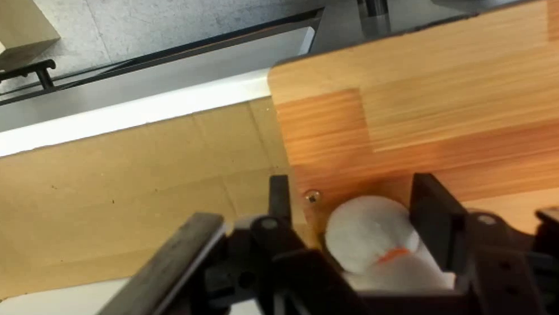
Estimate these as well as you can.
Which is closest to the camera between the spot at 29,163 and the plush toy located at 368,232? the plush toy located at 368,232
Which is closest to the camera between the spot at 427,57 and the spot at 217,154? the spot at 427,57
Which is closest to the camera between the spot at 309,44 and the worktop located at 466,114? the worktop located at 466,114
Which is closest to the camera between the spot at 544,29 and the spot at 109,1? the spot at 544,29
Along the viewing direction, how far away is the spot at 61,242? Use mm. around 354 mm
